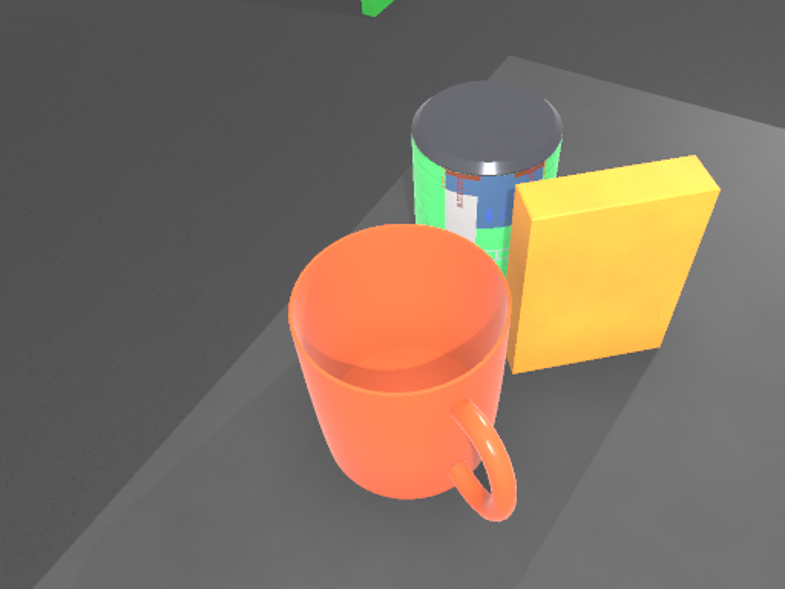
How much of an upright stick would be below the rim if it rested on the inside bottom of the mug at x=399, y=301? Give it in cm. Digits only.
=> 8.9
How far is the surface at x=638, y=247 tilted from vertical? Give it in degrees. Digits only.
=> 0
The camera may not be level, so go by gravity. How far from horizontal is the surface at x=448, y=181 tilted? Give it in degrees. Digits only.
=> 90
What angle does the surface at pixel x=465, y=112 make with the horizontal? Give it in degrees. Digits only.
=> 0
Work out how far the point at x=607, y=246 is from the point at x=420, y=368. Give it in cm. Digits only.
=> 11.9
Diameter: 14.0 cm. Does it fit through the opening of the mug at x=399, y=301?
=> No.
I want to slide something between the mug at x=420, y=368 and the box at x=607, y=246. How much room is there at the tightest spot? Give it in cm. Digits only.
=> 1.6
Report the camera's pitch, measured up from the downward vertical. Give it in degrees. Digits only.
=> 40
